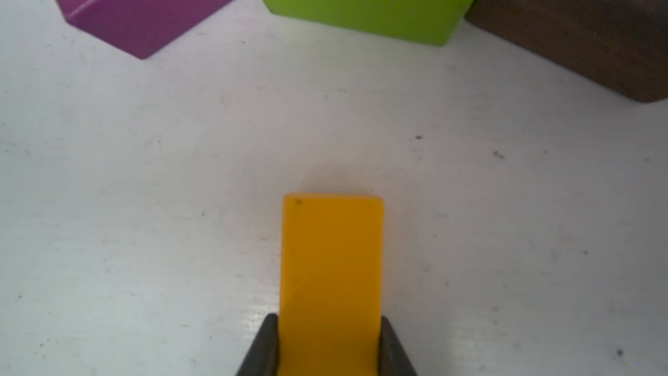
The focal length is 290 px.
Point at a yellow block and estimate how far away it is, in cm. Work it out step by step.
Position in the image: (330, 271)
Edge pixels: (280, 310), (380, 313)
Size in the image = sqrt((380 - 280)**2 + (313 - 310)**2) = 100 px
Physical size ~ 2.7 cm
Distance from the camera = focal length * physical size / size in the image = 290 * 2.7 / 100 = 7.8 cm
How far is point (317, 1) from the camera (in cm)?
8.8
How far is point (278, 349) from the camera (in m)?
0.081
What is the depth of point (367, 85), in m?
0.100
